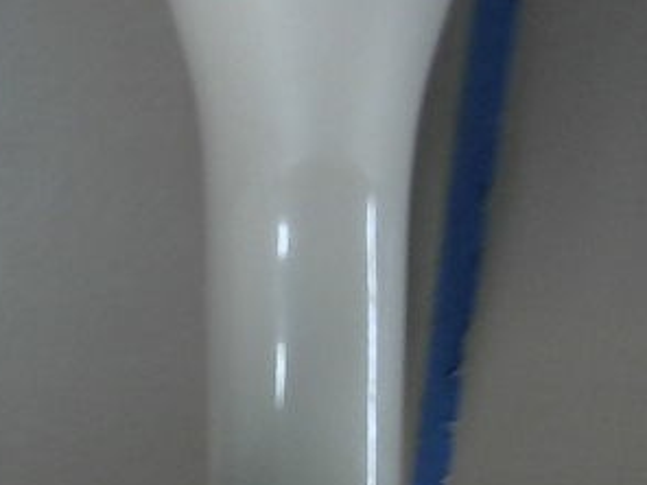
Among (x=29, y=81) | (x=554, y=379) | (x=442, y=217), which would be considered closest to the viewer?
(x=29, y=81)

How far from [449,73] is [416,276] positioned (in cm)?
4.7

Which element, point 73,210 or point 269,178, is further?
point 73,210

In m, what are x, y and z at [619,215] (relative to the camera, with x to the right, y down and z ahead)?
(0.067, -0.006, 0.240)

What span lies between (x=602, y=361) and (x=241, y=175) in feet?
0.521

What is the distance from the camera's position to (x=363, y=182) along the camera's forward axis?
0.398 feet

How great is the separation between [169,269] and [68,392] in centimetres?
3.9

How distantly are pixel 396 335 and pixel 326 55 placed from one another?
3.6cm

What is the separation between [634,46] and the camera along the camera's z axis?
0.736 feet

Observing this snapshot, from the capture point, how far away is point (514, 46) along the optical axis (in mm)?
220

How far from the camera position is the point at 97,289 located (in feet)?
0.731

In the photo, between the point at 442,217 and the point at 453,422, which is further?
the point at 453,422

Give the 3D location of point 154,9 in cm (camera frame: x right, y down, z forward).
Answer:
(-3.4, -4.6, 20.2)

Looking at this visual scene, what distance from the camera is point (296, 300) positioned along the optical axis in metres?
0.121

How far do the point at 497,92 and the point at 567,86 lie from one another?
0.015 metres

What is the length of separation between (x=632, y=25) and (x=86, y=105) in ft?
0.378

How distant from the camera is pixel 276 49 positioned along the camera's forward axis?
11.8 cm

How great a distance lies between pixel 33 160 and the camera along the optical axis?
209mm

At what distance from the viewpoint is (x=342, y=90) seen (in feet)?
0.389

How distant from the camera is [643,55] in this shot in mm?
225

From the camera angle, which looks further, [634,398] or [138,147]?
[634,398]

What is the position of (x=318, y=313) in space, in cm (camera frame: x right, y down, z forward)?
(-0.1, 0.9, 12.1)

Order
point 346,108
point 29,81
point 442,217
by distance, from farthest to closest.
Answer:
point 442,217, point 29,81, point 346,108
